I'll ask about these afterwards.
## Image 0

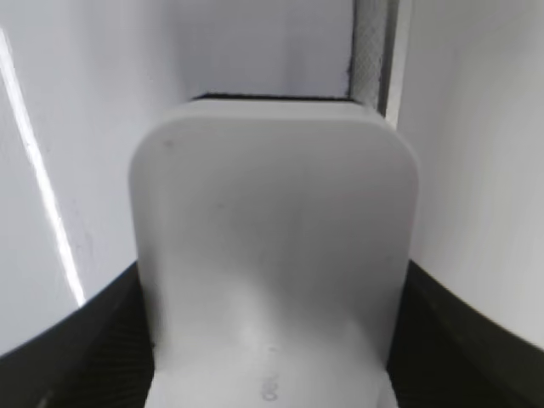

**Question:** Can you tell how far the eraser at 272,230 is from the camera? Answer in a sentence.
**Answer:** The camera is separated from the eraser at 272,230 by 8.9cm.

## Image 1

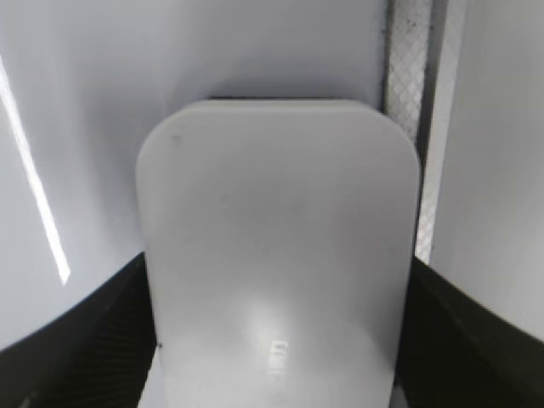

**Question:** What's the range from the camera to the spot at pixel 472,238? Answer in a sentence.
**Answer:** Judging by eye, the spot at pixel 472,238 is 14.9cm from the camera.

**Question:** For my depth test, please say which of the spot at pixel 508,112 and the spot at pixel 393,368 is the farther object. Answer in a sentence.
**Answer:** Between the spot at pixel 508,112 and the spot at pixel 393,368, the greater distance from the camera belongs to the spot at pixel 508,112.

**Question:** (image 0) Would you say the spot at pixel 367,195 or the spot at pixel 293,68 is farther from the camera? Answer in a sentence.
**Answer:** Comparing the spot at pixel 293,68 and the spot at pixel 367,195, the more distant object is the spot at pixel 293,68.

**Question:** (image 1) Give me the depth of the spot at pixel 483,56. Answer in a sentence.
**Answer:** The spot at pixel 483,56 has a depth from the camera of 11.9cm.

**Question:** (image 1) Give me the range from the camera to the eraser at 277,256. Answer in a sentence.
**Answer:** The picture puts the eraser at 277,256 at a depth of 9.3cm.

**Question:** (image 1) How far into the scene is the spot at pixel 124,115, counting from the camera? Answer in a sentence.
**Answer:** The distance from the camera to the spot at pixel 124,115 comes out to 12.6cm.

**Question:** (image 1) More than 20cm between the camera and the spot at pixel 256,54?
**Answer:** no

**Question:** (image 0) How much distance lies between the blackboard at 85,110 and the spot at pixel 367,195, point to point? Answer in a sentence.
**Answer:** The distance separating the blackboard at 85,110 and the spot at pixel 367,195 is roughly 12.8cm.

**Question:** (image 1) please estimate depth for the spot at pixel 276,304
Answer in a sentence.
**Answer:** The picture puts the spot at pixel 276,304 at a depth of 9.7cm.

